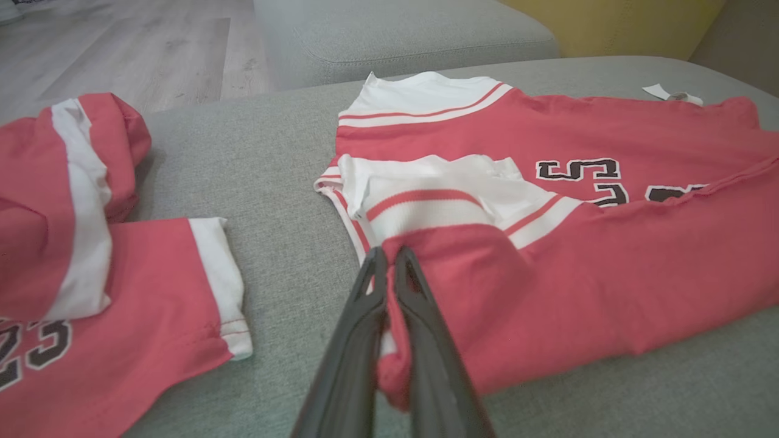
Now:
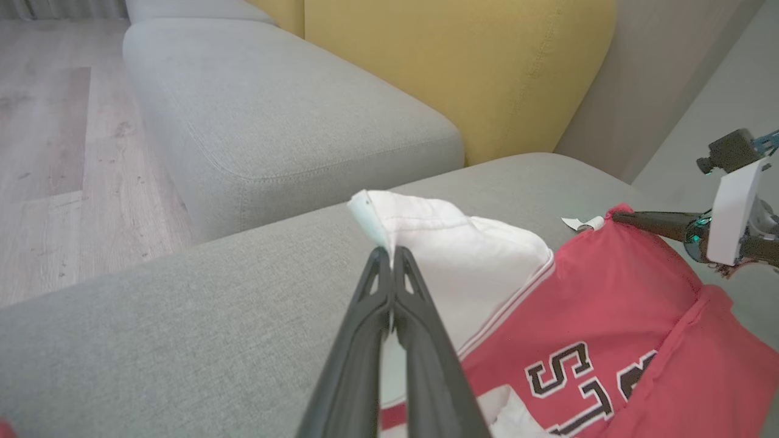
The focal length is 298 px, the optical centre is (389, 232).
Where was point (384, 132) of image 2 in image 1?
[467, 30]
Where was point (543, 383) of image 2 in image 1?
[552, 172]
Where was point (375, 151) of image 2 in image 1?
[453, 47]
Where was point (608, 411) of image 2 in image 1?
[622, 203]
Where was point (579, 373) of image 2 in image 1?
[600, 177]
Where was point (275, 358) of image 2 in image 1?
[317, 129]
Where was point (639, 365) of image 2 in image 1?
[684, 189]
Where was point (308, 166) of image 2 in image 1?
[385, 54]
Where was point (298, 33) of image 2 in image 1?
out of view
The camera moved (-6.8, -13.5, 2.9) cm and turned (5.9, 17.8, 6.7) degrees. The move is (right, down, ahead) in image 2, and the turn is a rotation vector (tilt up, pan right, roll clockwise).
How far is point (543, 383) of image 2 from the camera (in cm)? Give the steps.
In image 1: (552, 172)
Lens distortion: small
With the camera's turn undone = (552, 172) rotated by (-5.9, -17.8, -6.7) degrees = (440, 197)
Disparity in y = 197 - 383 = -186 px
Pixels from centre = 197 - 232 = -35 px
Depth = (focal length · move down - pixels from centre · move ahead) / disparity = (298 · (-13.5) - (-35) · 2.9) / (-186) = (-4023 - (-101.5)) / (-186) = -3921.5 / (-186) = 21.1 cm
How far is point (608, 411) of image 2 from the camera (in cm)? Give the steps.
In image 1: (622, 203)
Lens distortion: too large to triangulate
Estimated depth ≈ 19.8 cm
